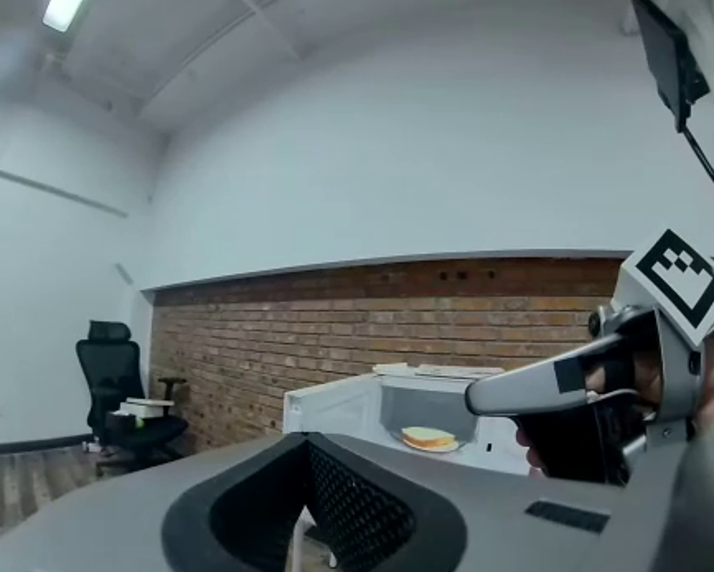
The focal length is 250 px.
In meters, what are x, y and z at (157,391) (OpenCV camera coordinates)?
(-1.655, 0.889, 1.559)

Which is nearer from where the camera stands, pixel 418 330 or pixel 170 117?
pixel 418 330

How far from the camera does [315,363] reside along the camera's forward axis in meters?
1.16

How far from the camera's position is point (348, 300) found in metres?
1.17

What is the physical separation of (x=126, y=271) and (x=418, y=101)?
8.359 ft

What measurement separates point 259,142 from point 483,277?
58.38 inches

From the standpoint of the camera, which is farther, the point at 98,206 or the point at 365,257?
the point at 98,206

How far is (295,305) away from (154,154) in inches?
95.04

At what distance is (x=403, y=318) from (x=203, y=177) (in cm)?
173.3

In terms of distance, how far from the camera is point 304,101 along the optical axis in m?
1.35

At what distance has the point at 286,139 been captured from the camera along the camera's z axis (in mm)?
1333

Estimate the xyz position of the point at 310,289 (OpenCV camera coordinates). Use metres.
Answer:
(-0.232, 0.015, 1.249)

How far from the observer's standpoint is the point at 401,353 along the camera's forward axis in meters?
1.04

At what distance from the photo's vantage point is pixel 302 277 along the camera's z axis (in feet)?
4.20

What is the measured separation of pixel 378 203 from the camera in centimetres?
105.4

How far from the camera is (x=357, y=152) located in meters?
1.14

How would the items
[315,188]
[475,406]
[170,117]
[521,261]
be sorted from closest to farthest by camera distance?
[475,406], [521,261], [315,188], [170,117]

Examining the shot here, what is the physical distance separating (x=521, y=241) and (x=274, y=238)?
1071mm

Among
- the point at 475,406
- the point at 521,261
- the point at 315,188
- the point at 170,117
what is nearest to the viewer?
the point at 475,406

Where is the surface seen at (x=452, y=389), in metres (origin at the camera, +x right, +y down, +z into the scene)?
(0.258, 0.264, 0.621)

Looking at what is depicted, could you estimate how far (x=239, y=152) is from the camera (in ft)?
4.86

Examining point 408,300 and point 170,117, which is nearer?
point 408,300

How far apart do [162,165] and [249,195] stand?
1.66m
